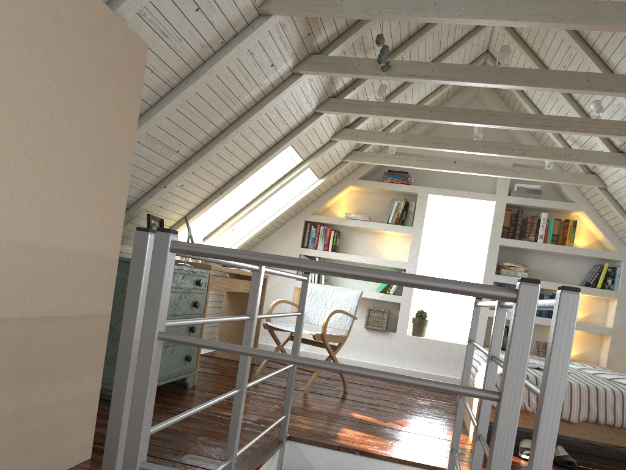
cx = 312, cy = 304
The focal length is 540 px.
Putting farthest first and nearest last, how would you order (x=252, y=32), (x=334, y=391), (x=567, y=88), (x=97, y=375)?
(x=334, y=391) > (x=567, y=88) > (x=252, y=32) > (x=97, y=375)

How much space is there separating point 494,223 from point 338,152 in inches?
62.9

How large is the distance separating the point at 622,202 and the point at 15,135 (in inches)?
165

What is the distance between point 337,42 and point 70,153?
1.74 metres

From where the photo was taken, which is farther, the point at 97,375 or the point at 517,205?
the point at 517,205

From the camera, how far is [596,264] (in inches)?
192

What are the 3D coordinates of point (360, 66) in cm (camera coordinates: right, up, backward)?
(24, 123, -277)

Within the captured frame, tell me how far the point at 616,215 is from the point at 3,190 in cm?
446

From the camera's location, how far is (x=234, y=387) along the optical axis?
3697 millimetres

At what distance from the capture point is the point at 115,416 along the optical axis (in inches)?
42.6

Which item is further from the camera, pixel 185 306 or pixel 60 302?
pixel 185 306

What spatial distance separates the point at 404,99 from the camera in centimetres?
425

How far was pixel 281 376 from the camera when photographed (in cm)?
438

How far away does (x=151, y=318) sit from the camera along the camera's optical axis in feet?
3.27

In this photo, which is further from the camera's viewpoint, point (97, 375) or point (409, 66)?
point (409, 66)

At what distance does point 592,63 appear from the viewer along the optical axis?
3.16 m

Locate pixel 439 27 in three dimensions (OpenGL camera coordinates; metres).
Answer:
(0.79, 1.74, -3.38)

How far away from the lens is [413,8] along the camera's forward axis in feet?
6.96

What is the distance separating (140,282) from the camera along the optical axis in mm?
1070

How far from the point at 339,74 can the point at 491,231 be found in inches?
102

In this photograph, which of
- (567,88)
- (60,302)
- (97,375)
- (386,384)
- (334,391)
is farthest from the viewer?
(386,384)

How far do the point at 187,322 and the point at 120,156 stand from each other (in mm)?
893

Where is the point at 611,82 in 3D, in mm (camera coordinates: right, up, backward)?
(1404, 1045, -2527)
